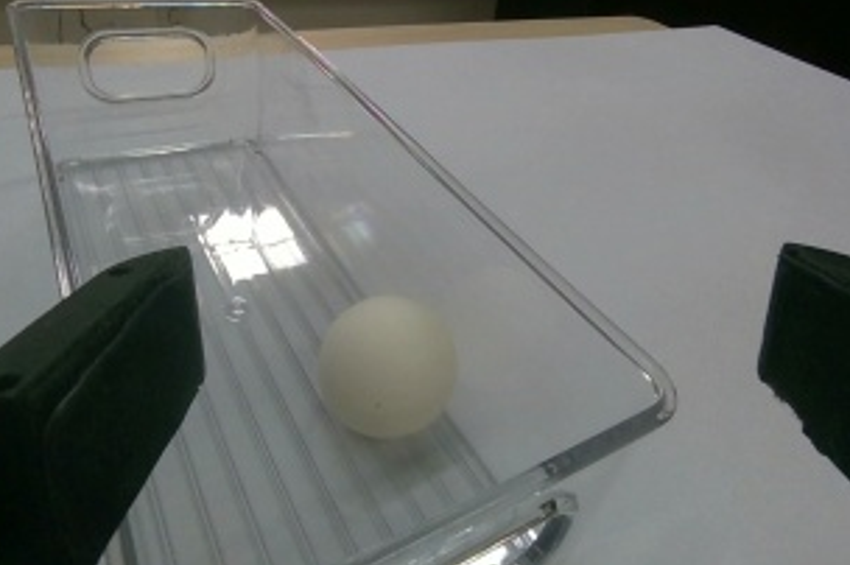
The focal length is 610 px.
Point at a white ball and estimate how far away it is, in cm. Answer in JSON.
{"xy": [387, 353], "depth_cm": 16.9}
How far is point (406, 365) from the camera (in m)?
0.168
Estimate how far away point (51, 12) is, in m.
0.243
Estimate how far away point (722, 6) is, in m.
1.076
